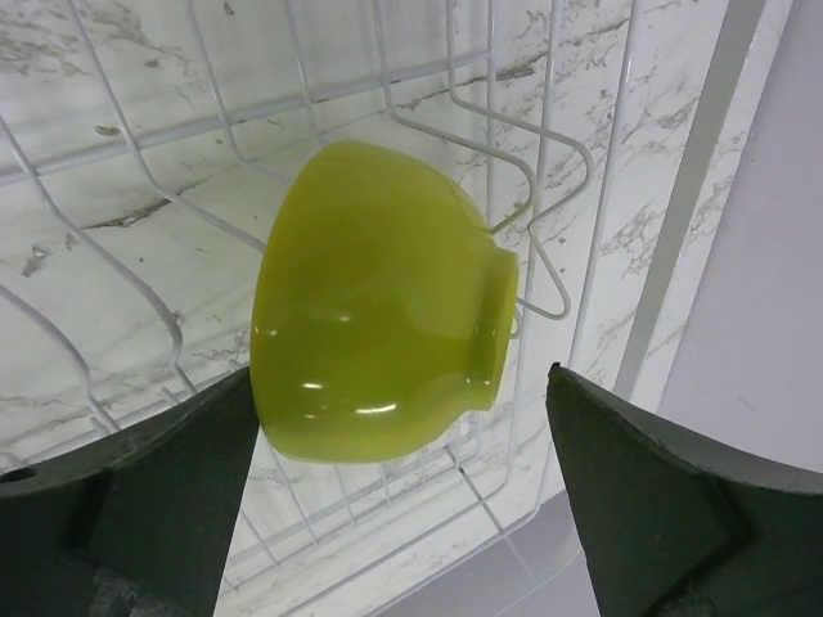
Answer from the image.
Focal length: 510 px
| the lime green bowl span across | 2.8 inches |
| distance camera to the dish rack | 7.1 inches |
